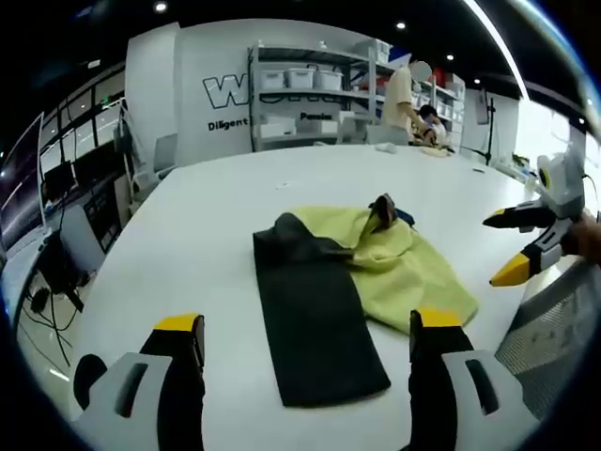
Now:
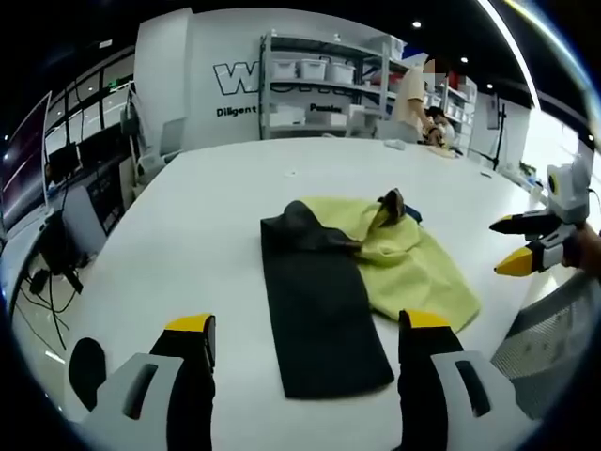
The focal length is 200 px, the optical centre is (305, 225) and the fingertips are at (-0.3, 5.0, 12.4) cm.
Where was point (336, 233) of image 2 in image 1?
[327, 242]
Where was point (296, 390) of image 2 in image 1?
[293, 398]
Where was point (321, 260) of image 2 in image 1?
[314, 270]
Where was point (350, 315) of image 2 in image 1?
[344, 323]
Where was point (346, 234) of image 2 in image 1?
[338, 242]
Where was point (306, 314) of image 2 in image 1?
[300, 324]
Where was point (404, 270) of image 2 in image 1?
[397, 274]
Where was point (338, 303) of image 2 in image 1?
[332, 311]
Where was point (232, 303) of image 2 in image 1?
[227, 313]
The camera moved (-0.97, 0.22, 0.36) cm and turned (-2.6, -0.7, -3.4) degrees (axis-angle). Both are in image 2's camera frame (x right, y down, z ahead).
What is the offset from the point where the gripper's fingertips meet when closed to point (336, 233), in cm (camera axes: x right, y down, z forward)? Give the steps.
Match in image 1: (327, 242)
Lens distortion: small
Corrected for the turn = (327, 242) rotated by (2.6, 0.7, 3.4) degrees = (329, 234)
Shift in x = 329 - 336 = -7 px, too small to triangulate
Depth ~ 28.3 cm
Right of the camera = (x - centre x) * depth / focal length = (336 - 305) * 28.3 / 200 = 4.4 cm
Down from the camera = (y - centre y) * depth / focal length = (233 - 225) * 28.3 / 200 = 1.1 cm
From the fingertips = (right, down, depth) - fingertips = (4.4, 1.1, 28.3) - (-0.3, 5.0, 12.4) = (4.7, -3.9, 15.9) cm
Would the fingertips close on that exact spot? no
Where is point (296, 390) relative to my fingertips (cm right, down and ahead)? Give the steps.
Match in image 1: (293, 398)
Lens distortion: too large to triangulate
Depth ~ 13.0 cm
Right of the camera ~ -0.8 cm
Down from the camera ~ 14.4 cm
From the fingertips = (right, down, depth) - fingertips = (-0.8, 14.4, 13.0) - (-0.3, 5.0, 12.4) = (-0.5, 9.4, 0.6) cm
Would the fingertips close on that exact spot? no
